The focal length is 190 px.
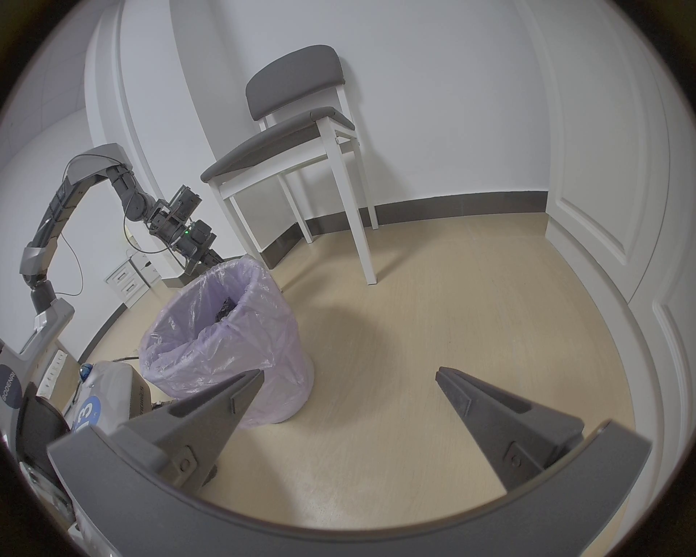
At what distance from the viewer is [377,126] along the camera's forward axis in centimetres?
56.8

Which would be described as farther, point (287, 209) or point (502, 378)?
point (287, 209)

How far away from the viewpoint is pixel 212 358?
0.147m

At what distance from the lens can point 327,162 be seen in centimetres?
71.4

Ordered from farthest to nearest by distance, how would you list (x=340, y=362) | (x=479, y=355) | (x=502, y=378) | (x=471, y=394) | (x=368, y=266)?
(x=368, y=266) > (x=340, y=362) > (x=479, y=355) > (x=502, y=378) > (x=471, y=394)

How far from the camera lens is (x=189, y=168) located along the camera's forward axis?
0.581 metres

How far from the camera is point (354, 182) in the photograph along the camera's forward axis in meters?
0.739

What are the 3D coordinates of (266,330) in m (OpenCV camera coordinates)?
(-0.093, 0.060, 0.205)

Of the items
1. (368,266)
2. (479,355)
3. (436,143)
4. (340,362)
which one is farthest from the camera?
(436,143)

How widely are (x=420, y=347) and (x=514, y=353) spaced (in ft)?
0.584

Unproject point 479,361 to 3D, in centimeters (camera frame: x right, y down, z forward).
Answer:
(23.2, 14.5, 27.0)

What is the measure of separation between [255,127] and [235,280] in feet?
2.651

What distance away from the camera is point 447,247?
549mm

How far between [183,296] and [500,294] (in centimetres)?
65.8

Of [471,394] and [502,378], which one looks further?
[502,378]

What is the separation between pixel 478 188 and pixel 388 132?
406 mm

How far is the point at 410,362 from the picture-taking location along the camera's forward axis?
317 mm

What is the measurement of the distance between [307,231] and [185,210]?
59.1 cm

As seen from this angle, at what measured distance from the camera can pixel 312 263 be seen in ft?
2.394

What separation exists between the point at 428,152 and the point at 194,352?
2.693 feet

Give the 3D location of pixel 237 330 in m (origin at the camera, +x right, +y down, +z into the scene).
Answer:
(-0.110, 0.052, 0.171)

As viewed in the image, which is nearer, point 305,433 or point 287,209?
point 305,433

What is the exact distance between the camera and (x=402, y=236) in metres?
0.685
